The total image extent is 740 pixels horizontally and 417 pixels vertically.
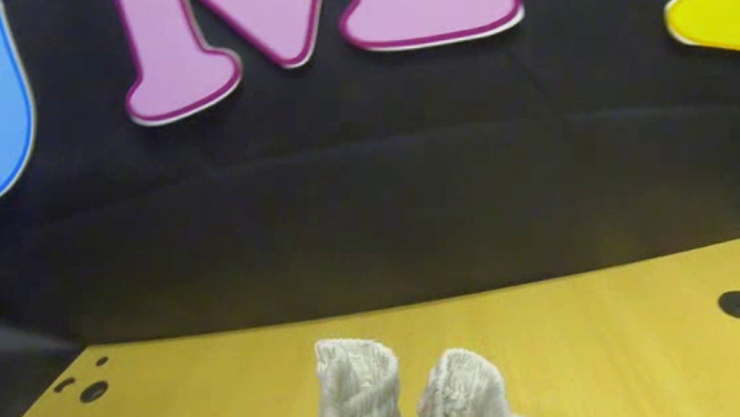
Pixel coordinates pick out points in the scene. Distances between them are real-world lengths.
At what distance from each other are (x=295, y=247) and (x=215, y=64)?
0.761 ft

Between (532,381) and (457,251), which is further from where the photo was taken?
(457,251)

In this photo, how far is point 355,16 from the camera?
34.0 cm

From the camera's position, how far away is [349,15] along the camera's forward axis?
340 mm

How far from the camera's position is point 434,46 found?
1.145 feet

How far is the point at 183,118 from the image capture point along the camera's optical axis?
37.6cm

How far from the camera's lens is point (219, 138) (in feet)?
1.293

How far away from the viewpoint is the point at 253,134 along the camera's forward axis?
1.298 ft

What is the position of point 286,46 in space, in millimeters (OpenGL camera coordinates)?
(-71, 167, -355)

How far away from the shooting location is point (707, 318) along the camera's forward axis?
311mm

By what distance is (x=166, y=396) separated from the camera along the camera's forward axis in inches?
16.16

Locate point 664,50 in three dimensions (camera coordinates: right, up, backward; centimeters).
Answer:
(27.7, 18.3, -31.2)

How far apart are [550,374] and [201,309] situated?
0.401 meters

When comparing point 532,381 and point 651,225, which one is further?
point 651,225

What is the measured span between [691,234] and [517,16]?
13.96 inches

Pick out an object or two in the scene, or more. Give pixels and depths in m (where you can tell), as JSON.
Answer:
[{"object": "black booth wall", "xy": [420, 167], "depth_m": 0.410}, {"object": "trousers", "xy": [359, 388]}]

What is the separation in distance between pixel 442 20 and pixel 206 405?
1.578 ft
